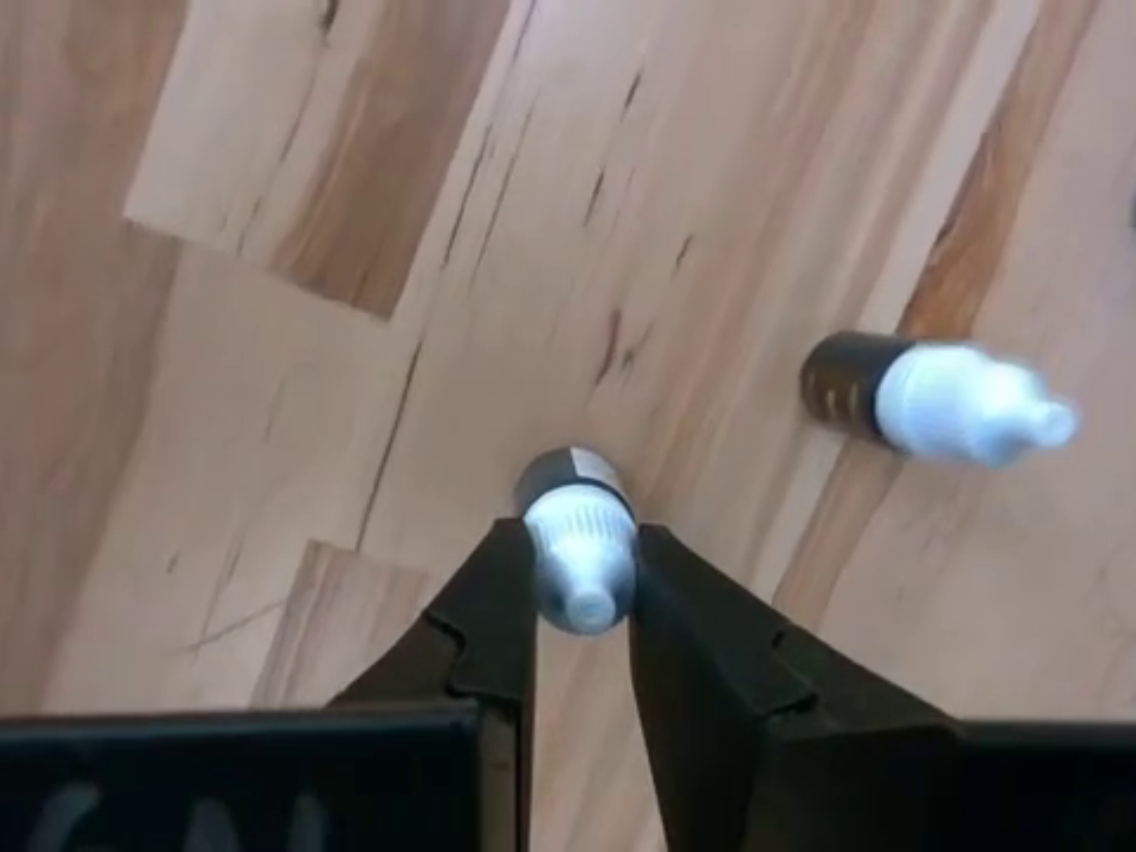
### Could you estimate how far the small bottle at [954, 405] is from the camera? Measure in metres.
0.108 m.

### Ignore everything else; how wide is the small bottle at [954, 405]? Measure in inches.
That'd be about 0.7 in.

